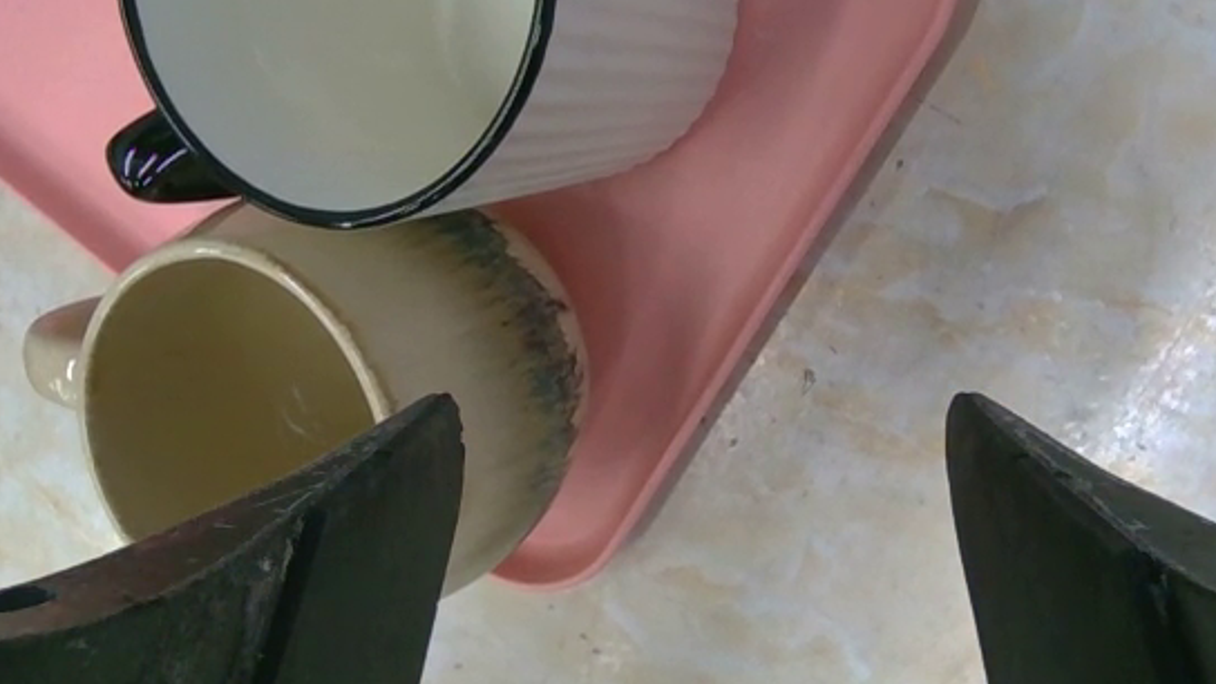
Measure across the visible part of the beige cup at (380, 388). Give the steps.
Actual size ≈ 13.4 cm
Edges: (29, 331), (576, 421)
Size in the image = √((576 − 29)² + (421 − 331)²) = 554 px
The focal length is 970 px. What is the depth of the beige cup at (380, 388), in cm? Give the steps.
Distance from the camera = focal length × actual size / size in the image = 970 × 13.4 / 554 = 23.5 cm
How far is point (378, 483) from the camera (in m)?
0.11
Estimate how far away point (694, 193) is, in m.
0.25
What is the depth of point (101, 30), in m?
0.30
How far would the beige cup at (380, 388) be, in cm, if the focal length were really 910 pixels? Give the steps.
Distance from the camera = focal length × actual size / size in the image = 910 × 13.4 / 554 = 22.0 cm
